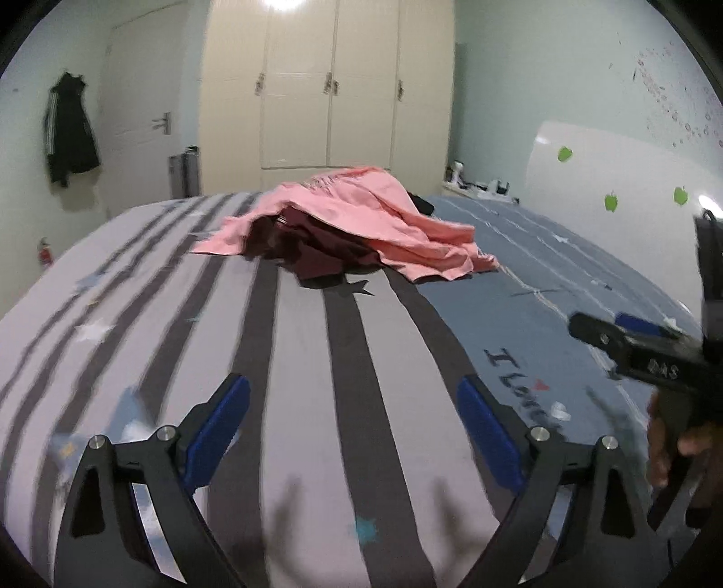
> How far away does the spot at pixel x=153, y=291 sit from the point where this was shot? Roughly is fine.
roughly 36cm
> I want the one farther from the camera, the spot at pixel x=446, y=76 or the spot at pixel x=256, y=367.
the spot at pixel x=446, y=76
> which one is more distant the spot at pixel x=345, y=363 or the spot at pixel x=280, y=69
the spot at pixel x=280, y=69
